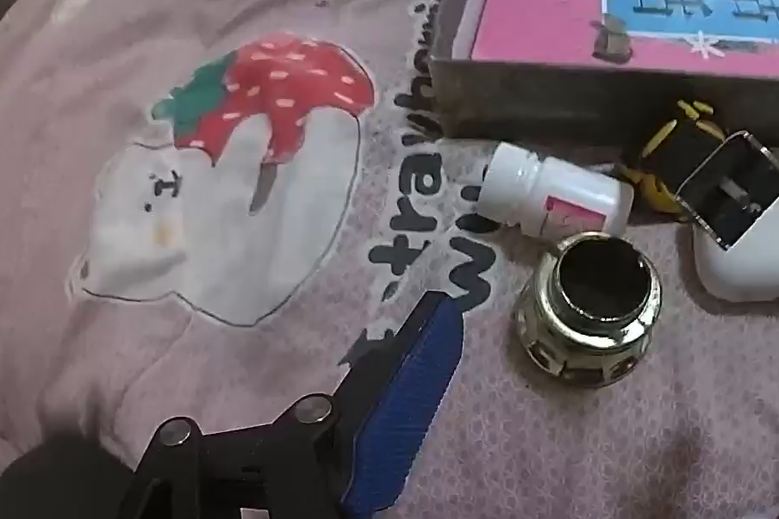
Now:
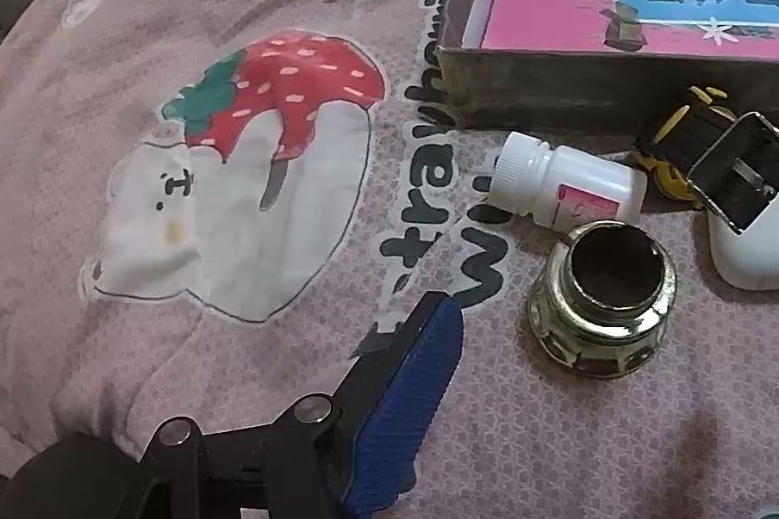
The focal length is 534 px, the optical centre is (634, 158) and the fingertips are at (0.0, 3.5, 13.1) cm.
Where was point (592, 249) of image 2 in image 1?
[580, 260]
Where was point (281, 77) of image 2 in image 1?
[271, 80]
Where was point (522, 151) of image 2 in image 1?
[511, 161]
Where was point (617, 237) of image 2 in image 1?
[604, 249]
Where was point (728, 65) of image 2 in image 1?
[714, 80]
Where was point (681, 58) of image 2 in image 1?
[668, 71]
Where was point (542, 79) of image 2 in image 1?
[530, 90]
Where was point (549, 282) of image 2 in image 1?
[536, 292]
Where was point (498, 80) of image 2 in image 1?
[487, 90]
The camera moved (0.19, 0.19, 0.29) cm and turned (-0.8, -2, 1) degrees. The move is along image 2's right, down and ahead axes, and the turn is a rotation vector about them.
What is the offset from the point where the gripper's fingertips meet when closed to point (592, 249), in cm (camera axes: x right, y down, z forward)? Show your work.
Same point in image 1: (580, 260)
Lens distortion: small
Corrected for the turn = (580, 260) rotated by (0.8, 2, -1) degrees = (601, 253)
Parallax in x = 601 - 592 = 9 px, too small to triangulate
Estimated depth ≈ 14.3 cm
Right of the camera = (x - centre x) × depth / focal length = (592 - 634) × 14.3 / 534 = -1.1 cm
Down from the camera = (y - centre y) × depth / focal length = (249 - 158) × 14.3 / 534 = 2.4 cm
Offset = (right, down, depth) - fingertips = (-1.1, 2.4, 14.3) - (0.0, 3.5, 13.1) = (-1.1, -1.1, 1.2) cm
Is that point where the fingertips would close? maybe
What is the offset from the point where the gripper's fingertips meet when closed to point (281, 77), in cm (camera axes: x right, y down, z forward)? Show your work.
Same point in image 1: (271, 80)
Lens distortion: too large to triangulate
Estimated depth ≈ 19.5 cm
Right of the camera ≈ -15.5 cm
Down from the camera ≈ -3.6 cm
Offset = (right, down, depth) - fingertips = (-15.5, -3.6, 19.5) - (0.0, 3.5, 13.1) = (-15.5, -7.1, 6.4) cm
Is that point where the fingertips would close? no
